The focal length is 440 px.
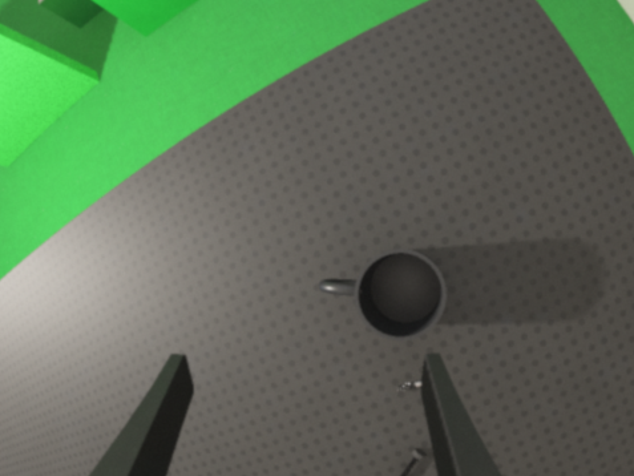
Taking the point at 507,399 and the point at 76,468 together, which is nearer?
the point at 507,399

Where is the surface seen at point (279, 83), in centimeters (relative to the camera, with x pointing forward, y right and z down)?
(44.0, -3.9, -16.2)

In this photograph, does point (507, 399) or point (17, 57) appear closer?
point (507, 399)

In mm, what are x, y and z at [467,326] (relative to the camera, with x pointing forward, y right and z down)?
(384, 139, 82)

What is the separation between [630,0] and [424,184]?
125.7 cm

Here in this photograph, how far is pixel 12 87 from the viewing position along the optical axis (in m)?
1.263

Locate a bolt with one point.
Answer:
(410, 386)

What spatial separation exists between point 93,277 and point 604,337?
0.570m

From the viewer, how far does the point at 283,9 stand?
133.4 centimetres

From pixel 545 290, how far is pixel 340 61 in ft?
0.987

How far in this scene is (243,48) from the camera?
1.364m

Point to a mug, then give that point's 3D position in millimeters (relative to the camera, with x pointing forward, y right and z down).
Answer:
(395, 294), at (399, 72, 52)

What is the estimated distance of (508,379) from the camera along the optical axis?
37.2 cm

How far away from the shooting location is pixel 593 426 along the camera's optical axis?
0.346 meters

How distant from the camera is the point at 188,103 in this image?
141.0cm

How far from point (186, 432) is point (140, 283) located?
0.180 m

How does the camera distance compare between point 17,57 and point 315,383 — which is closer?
point 315,383

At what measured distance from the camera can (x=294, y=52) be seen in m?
1.317

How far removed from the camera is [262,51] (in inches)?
53.00
